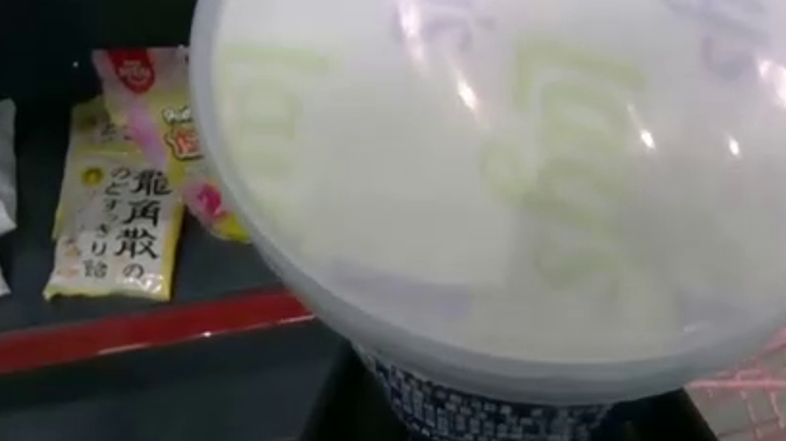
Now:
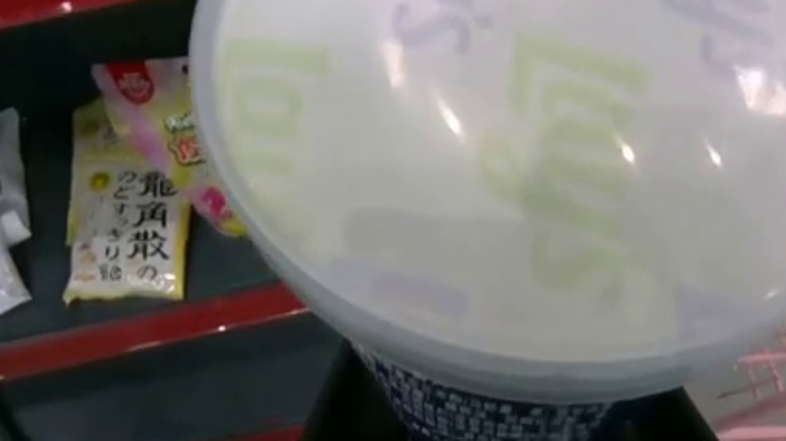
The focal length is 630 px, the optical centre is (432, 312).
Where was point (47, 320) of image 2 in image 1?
[25, 316]
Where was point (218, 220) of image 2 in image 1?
[212, 221]
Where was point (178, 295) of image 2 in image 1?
[164, 296]
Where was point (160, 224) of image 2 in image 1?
[151, 222]
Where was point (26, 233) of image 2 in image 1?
[11, 225]
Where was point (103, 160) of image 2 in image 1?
[97, 155]
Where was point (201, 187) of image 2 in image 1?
[197, 184]
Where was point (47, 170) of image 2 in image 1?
[41, 168]
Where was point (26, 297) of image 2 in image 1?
[4, 290]
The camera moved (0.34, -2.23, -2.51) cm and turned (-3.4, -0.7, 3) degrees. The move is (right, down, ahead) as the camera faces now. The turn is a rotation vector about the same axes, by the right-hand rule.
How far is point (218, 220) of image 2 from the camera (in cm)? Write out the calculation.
Same point in image 1: (212, 221)
Lens distortion: small
Without the rotation = (212, 221) rotated by (3.4, 0.7, -3) degrees = (213, 195)
Shift in y = 195 - 220 = -25 px
Pixels from centre = 195 - 312 = -117 px
Depth = (focal length × move down - pixels from centre × move ahead) / shift = (630 × (-2.23) - (-117) × (-2.51)) / (-25) = (-1404.9 - 293.67) / (-25) = -1698.57 / (-25) = 67.9 cm
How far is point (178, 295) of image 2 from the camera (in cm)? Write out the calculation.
Same point in image 1: (164, 296)
Lens distortion: small
Without the rotation = (164, 296) rotated by (3.4, 0.7, -3) degrees = (171, 273)
Shift in y = 273 - 295 = -22 px
Pixels from centre = 273 - 312 = -39 px
Depth = (focal length × move down - pixels from centre × move ahead) / shift = (630 × (-2.23) - (-39) × (-2.51)) / (-22) = (-1404.9 - 97.89) / (-22) = -1502.79 / (-22) = 68.3 cm
